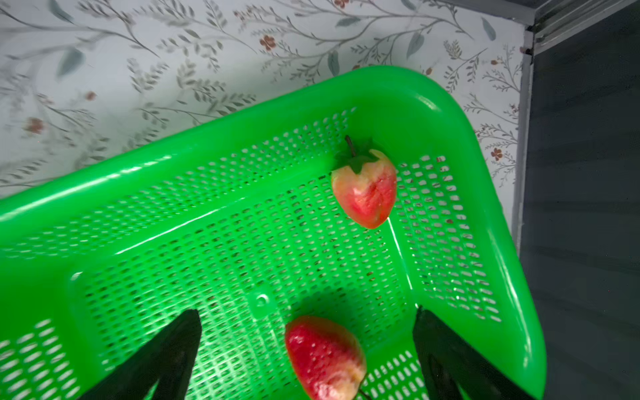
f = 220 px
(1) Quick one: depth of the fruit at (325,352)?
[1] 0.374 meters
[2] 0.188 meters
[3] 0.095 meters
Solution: 2
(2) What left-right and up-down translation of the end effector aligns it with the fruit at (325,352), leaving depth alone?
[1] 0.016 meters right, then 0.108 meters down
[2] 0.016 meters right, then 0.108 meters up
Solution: 1
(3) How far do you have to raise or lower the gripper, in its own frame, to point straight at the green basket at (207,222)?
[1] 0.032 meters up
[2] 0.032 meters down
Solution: 2
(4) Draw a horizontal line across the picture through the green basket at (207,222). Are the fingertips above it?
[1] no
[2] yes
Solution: 1
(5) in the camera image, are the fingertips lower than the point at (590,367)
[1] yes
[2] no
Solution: 2
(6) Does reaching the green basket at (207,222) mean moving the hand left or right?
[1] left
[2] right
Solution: 1
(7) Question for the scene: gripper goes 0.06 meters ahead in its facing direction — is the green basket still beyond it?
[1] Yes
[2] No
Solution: 1
